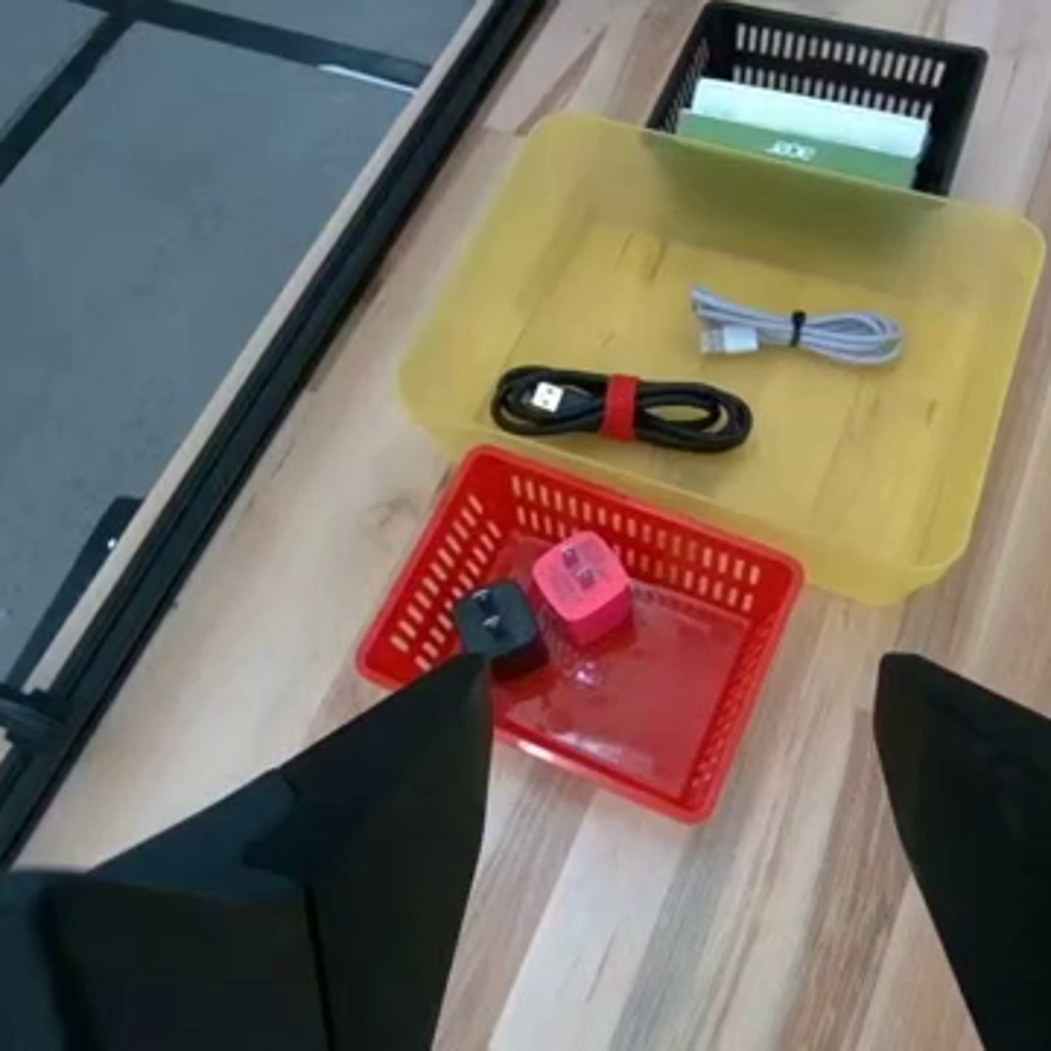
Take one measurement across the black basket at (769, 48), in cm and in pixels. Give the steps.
Real size ≈ 15.6 cm
Edges: (682, 57), (967, 123)
Size in pixels = √((967 - 682)² + (123 - 57)²) = 293 px
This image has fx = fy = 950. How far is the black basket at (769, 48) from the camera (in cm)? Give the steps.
Distance = focal length · real size / size in pixels = 950 · 15.6 / 293 = 50.6 cm
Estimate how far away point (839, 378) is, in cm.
48.4
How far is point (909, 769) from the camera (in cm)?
9.8
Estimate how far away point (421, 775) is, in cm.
7.9
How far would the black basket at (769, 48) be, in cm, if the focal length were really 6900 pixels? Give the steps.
Distance = focal length · real size / size in pixels = 6900 · 15.6 / 293 = 367.4 cm
